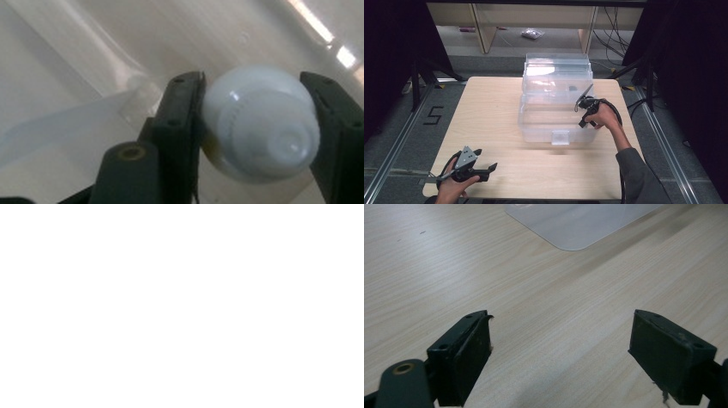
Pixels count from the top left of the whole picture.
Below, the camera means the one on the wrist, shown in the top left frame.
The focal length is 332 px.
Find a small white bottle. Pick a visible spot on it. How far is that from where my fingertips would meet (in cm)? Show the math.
Where the fingertips would meet: pixel (244, 95), depth ≈ 11.2 cm
Small white bottle: pixel (259, 130), depth ≈ 7.1 cm
Ahead = object depth - fingertip depth = 7.1 - 11.2 = -4.1 cm
Right of the fingertips ≈ 0.0 cm
Down from the fingertips ≈ 0.5 cm
Straight-line distance = √(ahead² + right² + down²) = √((-4.1)² + 0.0² + 0.5²) = 4.1 cm
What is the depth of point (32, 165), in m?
0.168
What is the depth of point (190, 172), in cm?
7.7
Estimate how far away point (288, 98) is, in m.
0.075
